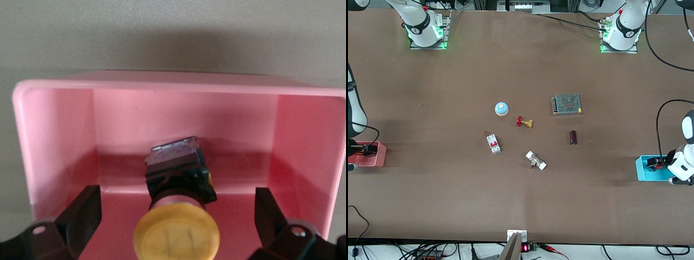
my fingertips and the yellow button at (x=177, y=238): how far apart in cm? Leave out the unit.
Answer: 5
